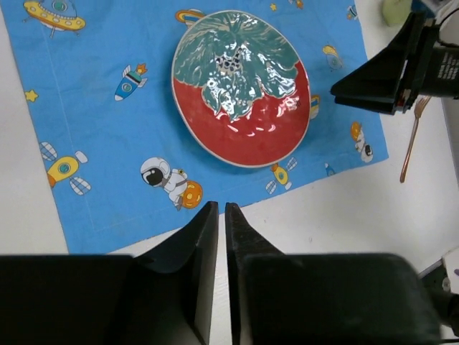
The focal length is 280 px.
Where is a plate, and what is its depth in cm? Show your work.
Pixel: (241, 83)
Edge pixels: (205, 17), (277, 161)
Size in the image = √((277 - 205)² + (161 - 17)²) = 161 px
Real size ≈ 21.2 cm
Depth = focal length × real size / size in the image = 280 × 21.2 / 161 = 36.9 cm
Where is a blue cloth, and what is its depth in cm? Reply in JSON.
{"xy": [109, 208], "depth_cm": 31.7}
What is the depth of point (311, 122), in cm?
45.4
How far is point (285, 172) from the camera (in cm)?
43.0
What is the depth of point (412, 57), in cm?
30.8
